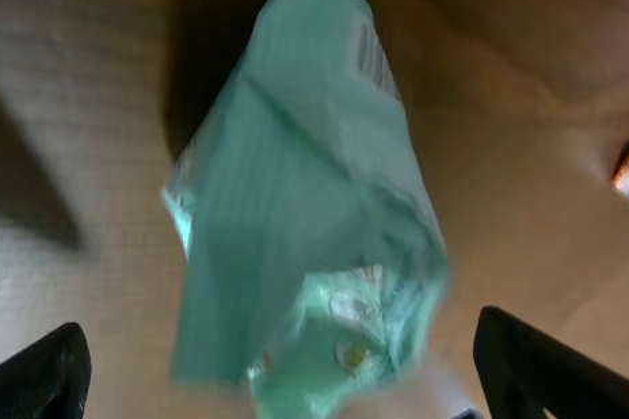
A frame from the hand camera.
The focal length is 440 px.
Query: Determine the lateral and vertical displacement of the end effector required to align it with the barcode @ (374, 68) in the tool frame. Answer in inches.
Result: 0.8 in right / 2.3 in up
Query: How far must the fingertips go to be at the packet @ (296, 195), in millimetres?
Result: 40 mm
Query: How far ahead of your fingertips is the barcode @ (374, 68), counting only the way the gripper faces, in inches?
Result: 0.5 in
